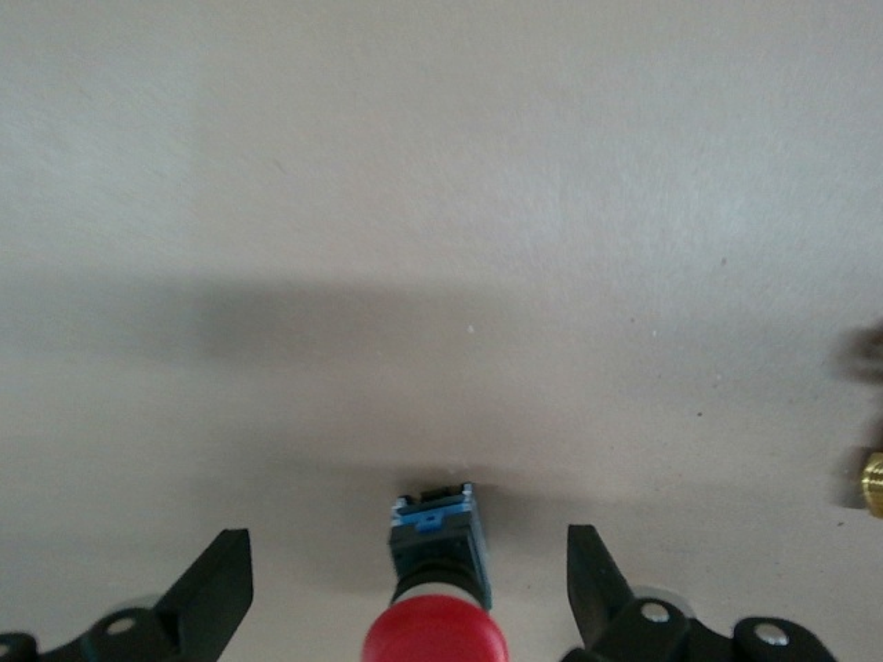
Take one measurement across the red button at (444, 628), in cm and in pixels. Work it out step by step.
Physical size: about 3.3 cm
Endpoints: (370, 628), (498, 628)
Size in pixels = 498 - 370 = 128 px
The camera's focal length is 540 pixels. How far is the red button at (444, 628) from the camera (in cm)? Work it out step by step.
Depth = focal length * physical size / size in pixels = 540 * 3.3 / 128 = 13.9 cm
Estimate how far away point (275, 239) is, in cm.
19.3
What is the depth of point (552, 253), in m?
0.192
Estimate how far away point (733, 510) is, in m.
0.204
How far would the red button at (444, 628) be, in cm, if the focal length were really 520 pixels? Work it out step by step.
Depth = focal length * physical size / size in pixels = 520 * 3.3 / 128 = 13.4 cm
